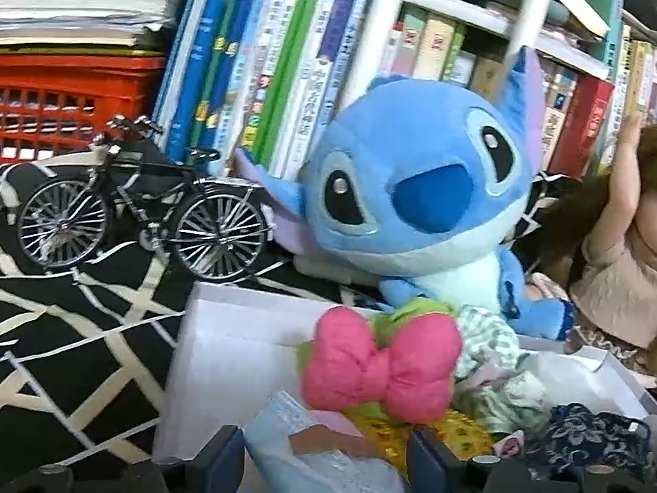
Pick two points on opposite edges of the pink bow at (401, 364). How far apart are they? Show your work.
True span ≈ 6.0 cm
Edges: (311, 351), (452, 372)
Apparent span = √((452 - 311)² + (372 - 351)²) = 143 px
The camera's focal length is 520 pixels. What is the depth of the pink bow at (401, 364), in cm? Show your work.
Distance from the camera = focal length × true span / apparent span = 520 × 6.0 / 143 = 21.8 cm
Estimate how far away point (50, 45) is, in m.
0.274
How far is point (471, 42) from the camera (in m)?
0.391
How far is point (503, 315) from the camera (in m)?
0.343
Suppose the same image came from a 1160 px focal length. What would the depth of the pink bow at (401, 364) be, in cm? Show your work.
Distance from the camera = focal length × true span / apparent span = 1160 × 6.0 / 143 = 48.7 cm
